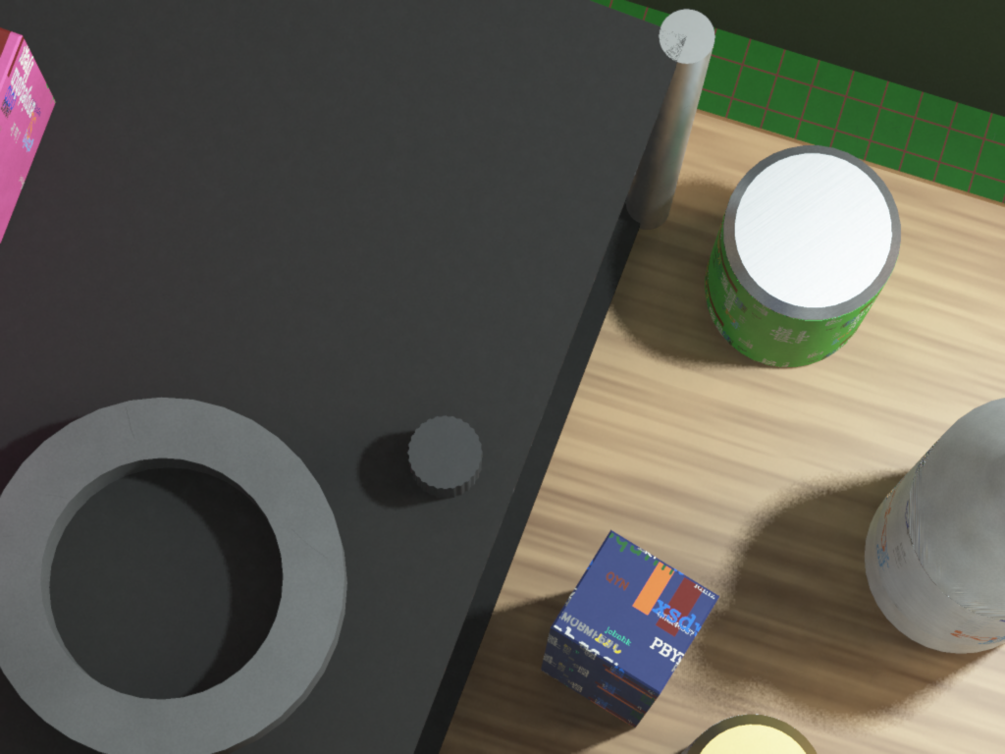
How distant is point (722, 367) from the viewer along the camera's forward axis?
4.858 feet

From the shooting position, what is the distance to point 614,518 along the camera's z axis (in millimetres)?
1471

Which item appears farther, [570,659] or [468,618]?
[468,618]

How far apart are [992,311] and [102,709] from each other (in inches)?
18.97

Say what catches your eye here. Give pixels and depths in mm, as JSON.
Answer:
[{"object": "can", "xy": [801, 255], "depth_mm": 1364}, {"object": "box", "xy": [625, 628], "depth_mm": 1264}]

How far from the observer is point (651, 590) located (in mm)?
1266

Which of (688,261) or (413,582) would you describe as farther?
(688,261)

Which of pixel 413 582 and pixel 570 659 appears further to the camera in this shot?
pixel 570 659

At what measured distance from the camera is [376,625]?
117.9 cm

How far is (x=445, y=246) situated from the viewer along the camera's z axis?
1198mm

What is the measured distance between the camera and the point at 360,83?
1.206 m

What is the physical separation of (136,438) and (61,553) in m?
0.049

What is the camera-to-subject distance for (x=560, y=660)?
4.473 ft

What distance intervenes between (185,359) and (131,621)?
0.086 m

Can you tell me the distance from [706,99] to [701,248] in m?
0.985

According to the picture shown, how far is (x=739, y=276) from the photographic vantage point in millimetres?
1365

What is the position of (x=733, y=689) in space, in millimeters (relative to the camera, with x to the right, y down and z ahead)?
(91, 124, 1461)

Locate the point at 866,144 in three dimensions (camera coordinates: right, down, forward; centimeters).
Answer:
(24.2, -15.5, 245.9)
